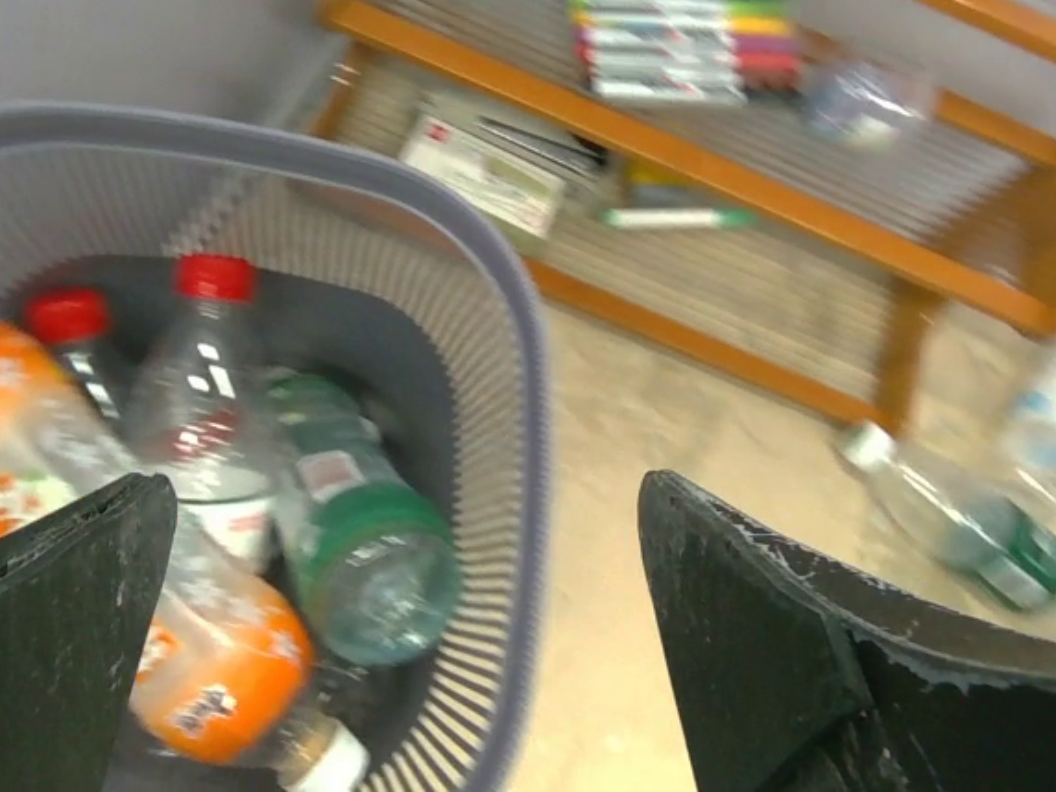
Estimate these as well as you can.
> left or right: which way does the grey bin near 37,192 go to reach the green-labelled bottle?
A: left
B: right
B
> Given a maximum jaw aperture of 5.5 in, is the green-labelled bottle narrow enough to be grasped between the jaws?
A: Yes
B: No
A
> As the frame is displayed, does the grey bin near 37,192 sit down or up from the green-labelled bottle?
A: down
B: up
B
